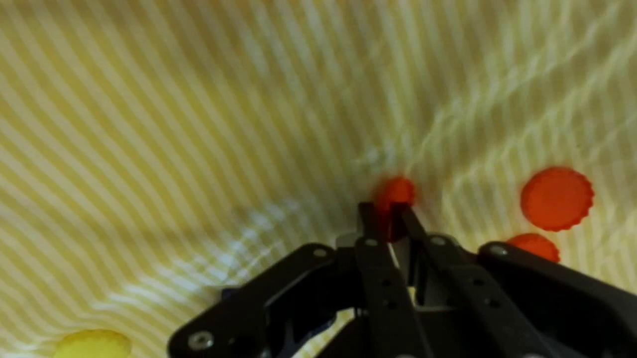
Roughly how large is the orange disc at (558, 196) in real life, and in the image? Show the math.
True size ≈ 3.2 cm
Opposite edges: (532, 223), (581, 174)
Size in the image = sqrt((581 - 532)^2 + (223 - 174)^2) = 69 px
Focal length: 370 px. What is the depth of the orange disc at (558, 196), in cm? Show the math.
Depth = focal length * true size / size in the image = 370 * 3.2 / 69 = 17.2 cm
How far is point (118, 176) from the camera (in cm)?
14.2
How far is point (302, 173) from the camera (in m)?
0.153
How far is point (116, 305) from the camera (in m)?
0.167
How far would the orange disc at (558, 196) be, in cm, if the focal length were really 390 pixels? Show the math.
Depth = focal length * true size / size in the image = 390 * 3.2 / 69 = 18.1 cm
